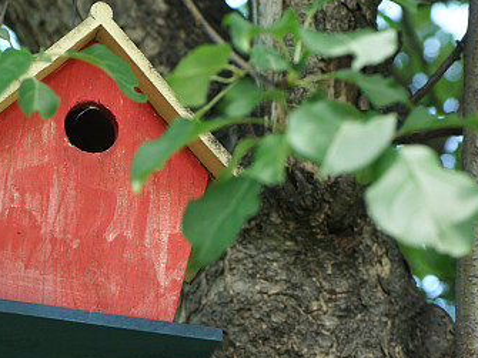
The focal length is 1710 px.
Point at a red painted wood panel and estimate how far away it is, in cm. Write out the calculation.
Pixel: (82, 207)
Edges: (10, 107), (164, 318)
Size in the image = √((164 − 10)² + (318 − 107)²) = 261 px
Actual size ≈ 14.5 cm
Distance = focal length × actual size / size in the image = 1710 × 14.5 / 261 = 95.0 cm
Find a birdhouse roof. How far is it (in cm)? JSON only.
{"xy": [42, 70], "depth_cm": 93.7}
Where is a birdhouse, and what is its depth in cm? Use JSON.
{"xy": [66, 248], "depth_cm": 94.0}
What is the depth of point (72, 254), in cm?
94.1
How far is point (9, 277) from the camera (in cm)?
92.6
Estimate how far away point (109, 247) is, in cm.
94.8
